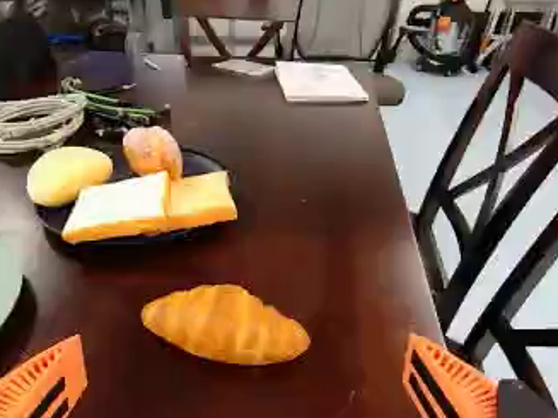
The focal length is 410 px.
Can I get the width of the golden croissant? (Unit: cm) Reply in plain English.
In reality, the golden croissant is 6.2 centimetres wide.
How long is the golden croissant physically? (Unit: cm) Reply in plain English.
In the real world, the longest dimension of the golden croissant is about 12.9 centimetres.
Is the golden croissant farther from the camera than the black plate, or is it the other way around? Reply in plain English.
Of the pair the golden croissant and the black plate, the one farther out is the black plate.
